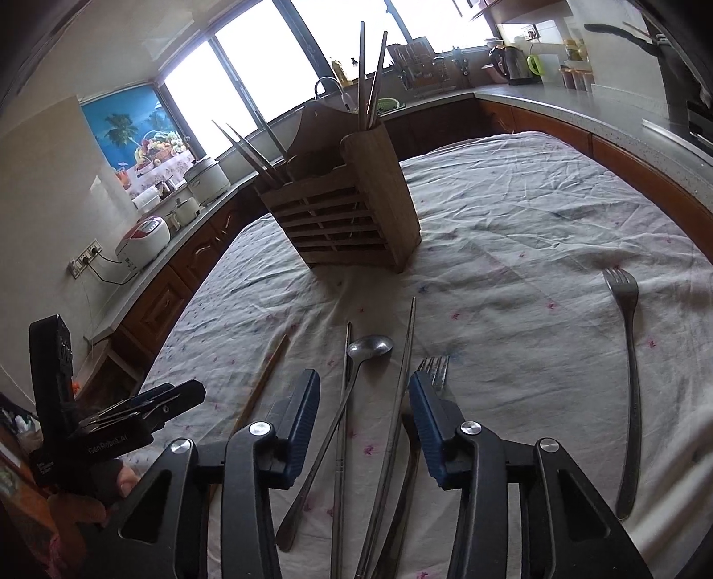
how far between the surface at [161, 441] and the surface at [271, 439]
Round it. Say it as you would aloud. twenty-nine centimetres
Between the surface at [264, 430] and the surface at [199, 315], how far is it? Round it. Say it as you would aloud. forty-two centimetres
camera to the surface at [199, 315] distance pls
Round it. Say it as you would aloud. forty-one centimetres
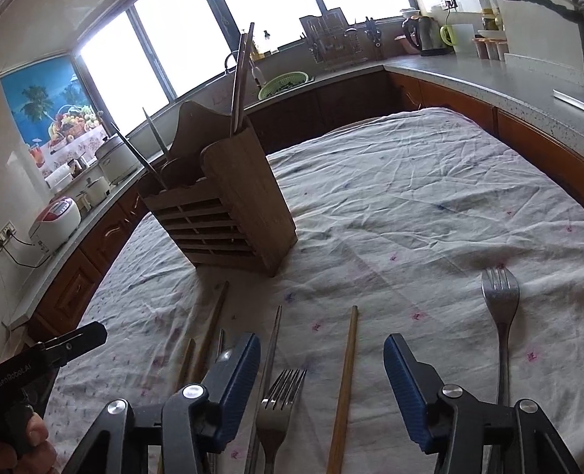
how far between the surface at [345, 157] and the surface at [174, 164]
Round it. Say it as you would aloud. twenty-seven centimetres
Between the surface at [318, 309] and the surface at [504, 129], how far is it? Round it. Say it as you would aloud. forty-seven centimetres
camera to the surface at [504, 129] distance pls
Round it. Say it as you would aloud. thirty-six centimetres
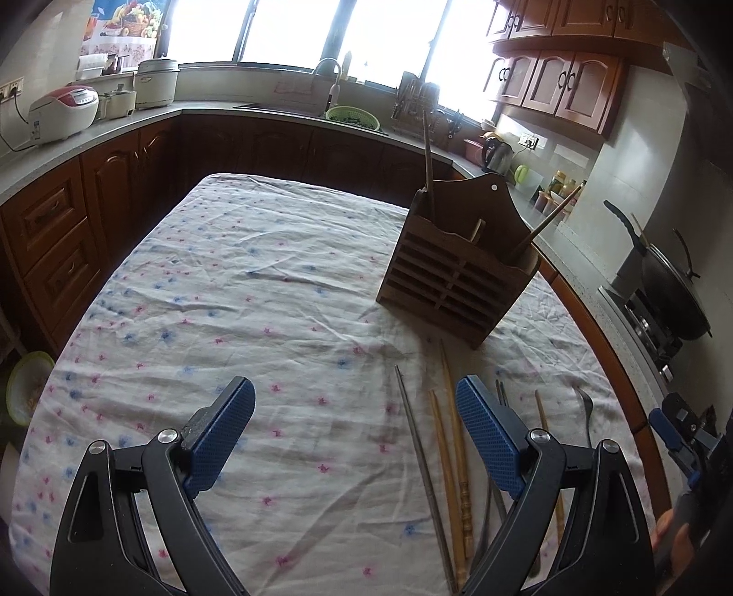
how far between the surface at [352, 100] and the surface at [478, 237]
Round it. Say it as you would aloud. one hundred seventy-one centimetres
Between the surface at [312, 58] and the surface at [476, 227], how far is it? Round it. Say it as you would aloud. one hundred ninety-nine centimetres
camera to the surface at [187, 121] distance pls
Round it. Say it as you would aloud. one hundred three centimetres
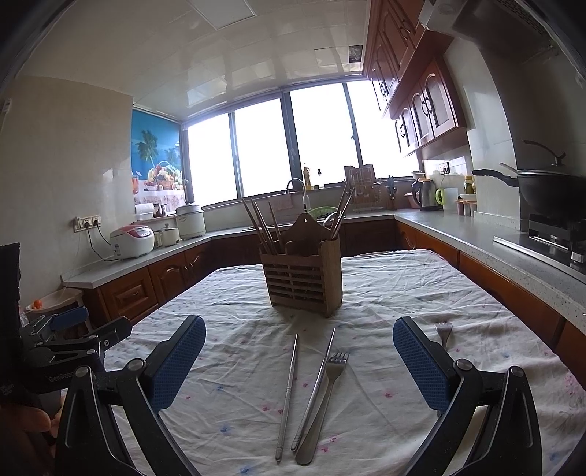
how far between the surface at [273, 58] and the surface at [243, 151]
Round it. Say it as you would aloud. one hundred thirteen centimetres
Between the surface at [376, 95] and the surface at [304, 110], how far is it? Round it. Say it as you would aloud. seventy-nine centimetres
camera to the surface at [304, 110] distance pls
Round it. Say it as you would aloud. two hundred eight centimetres
